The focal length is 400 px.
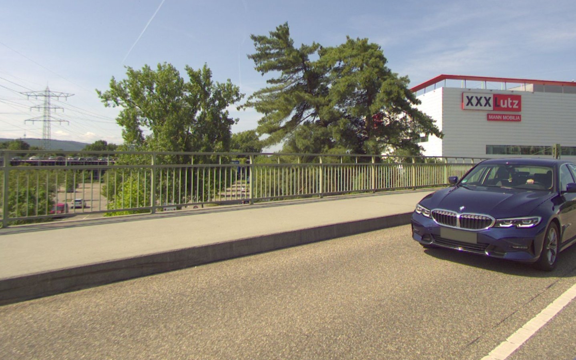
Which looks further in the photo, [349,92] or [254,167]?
[349,92]

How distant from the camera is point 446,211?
5.83m

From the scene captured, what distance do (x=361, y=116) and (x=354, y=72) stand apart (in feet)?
14.7

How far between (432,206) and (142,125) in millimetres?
45655

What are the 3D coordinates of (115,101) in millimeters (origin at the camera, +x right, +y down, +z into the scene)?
(-19623, -8547, 44170)

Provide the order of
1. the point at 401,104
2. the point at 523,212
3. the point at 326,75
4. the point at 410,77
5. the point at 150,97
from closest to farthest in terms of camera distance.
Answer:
the point at 523,212 < the point at 410,77 < the point at 401,104 < the point at 326,75 < the point at 150,97

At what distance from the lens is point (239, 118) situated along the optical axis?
49.6m

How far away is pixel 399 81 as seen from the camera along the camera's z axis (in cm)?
2041

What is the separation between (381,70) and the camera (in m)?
21.0

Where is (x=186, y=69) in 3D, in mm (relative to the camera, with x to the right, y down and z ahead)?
(-11608, -12079, 44116)

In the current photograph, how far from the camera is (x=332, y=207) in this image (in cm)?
919

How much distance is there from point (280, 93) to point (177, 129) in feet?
78.6

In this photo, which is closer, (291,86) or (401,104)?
(401,104)

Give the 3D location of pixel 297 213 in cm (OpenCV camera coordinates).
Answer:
(19, 65, 809)

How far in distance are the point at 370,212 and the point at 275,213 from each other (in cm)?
198

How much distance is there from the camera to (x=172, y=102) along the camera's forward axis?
45.4 meters

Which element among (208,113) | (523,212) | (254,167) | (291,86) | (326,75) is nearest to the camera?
(523,212)

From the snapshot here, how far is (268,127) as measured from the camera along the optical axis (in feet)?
84.6

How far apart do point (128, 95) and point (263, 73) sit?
31.2 m

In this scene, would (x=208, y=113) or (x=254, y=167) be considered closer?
(x=254, y=167)

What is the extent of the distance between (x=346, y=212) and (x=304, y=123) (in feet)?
51.1

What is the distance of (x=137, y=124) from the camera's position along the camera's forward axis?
45439 mm

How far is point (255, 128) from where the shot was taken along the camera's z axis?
27063mm
